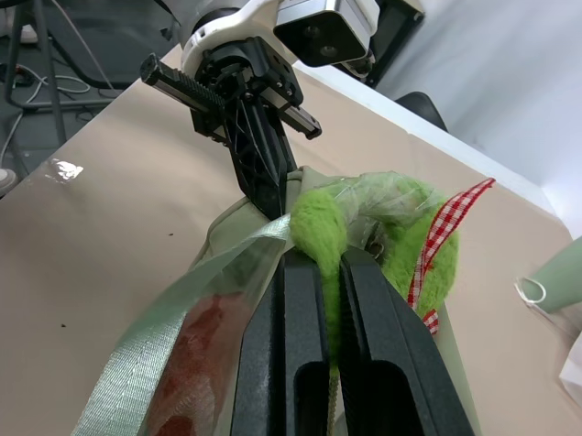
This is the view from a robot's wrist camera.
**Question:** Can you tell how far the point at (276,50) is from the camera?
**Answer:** 7.8 inches

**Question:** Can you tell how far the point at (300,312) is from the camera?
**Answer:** 2.6 inches

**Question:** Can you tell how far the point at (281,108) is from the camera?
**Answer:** 7.8 inches

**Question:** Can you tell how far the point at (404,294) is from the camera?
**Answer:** 4.6 inches

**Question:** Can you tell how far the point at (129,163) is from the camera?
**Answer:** 11.9 inches

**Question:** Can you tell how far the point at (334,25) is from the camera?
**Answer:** 6.5 inches

